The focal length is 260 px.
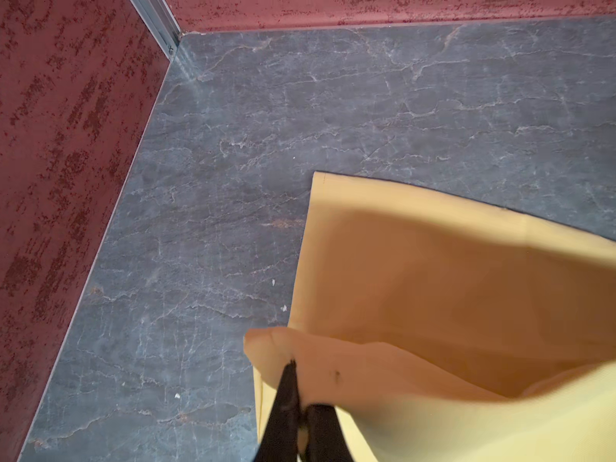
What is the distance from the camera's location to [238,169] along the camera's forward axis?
0.341 m

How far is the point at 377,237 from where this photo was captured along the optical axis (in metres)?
0.286

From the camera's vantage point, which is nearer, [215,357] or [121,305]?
[215,357]

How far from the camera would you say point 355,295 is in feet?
0.882

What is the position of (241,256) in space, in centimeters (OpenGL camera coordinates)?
(-7.8, -2.8, -30.3)

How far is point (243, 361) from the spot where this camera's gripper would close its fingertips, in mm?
199

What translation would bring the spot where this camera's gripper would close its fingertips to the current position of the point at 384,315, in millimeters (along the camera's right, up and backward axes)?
(79, -28, -165)

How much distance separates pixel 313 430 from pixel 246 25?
0.543 metres

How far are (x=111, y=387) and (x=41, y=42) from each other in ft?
1.230

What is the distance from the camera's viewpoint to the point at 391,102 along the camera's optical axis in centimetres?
34.2

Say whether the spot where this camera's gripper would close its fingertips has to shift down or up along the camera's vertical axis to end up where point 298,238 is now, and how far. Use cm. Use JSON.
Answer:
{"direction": "up", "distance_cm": 4.3}

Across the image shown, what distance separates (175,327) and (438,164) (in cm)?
34.7

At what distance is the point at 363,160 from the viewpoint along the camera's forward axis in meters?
0.321

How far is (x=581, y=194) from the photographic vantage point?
0.276 m

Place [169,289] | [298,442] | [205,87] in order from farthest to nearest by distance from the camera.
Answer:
[205,87]
[169,289]
[298,442]

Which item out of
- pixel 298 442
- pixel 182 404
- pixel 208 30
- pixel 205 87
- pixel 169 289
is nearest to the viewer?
pixel 298 442

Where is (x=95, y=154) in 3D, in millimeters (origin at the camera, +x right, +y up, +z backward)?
(-308, 104, -368)

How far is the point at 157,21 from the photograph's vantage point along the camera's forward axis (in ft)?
1.399

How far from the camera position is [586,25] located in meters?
0.338

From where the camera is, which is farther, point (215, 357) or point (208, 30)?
point (208, 30)

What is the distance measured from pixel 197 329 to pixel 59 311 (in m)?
0.220

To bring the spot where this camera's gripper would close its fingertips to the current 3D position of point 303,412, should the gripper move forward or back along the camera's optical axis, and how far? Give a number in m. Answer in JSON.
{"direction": "back", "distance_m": 0.022}

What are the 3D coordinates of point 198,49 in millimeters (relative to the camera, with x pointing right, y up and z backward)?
(-181, 280, -423)

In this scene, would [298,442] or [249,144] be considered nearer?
[298,442]

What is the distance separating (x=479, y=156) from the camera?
303mm

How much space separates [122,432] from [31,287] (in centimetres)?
19.8

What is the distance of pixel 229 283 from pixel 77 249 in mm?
243
